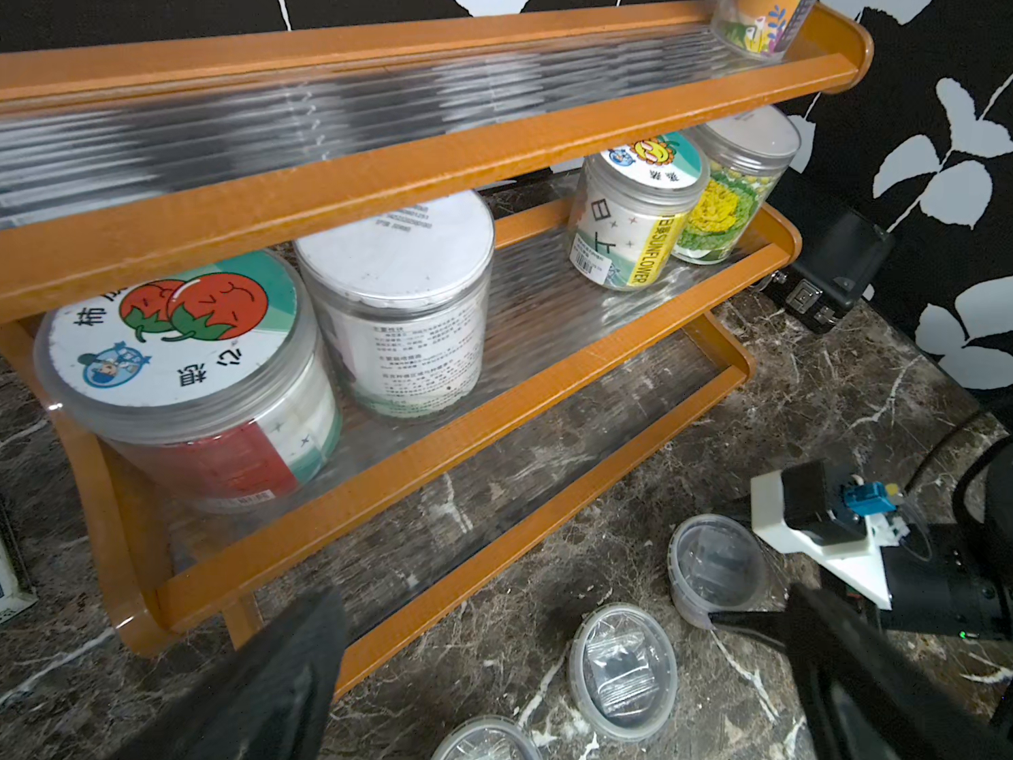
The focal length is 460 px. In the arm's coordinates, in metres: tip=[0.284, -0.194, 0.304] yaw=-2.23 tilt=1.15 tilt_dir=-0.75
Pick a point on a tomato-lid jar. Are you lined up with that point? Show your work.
Tomato-lid jar: pixel (171, 351)
Where the gripper would land if it went straight down: (482, 701)
Error right in the image ~ -0.130 m
Error up in the image ~ 0.080 m
Image right, in the arm's axes = (cos(yaw), sin(yaw)) = (cos(-2.23), sin(-2.23)) = (-0.612, -0.790)
Image up, in the arm's axes = (-sin(yaw), cos(yaw)) = (0.790, -0.612)
Move = error right * image right + error up * image up = -0.130 * (-0.612, -0.790) + 0.080 * (0.790, -0.612) = (0.143, 0.054) m
New position = tip + move = (0.284, -0.194) + (0.143, 0.054) = (0.427, -0.140) m
Distance to move = sqrt(0.143**2 + 0.054**2) = 0.153 m
Lined up (within 0.02 m)? 0.153 >= 0.02, so no
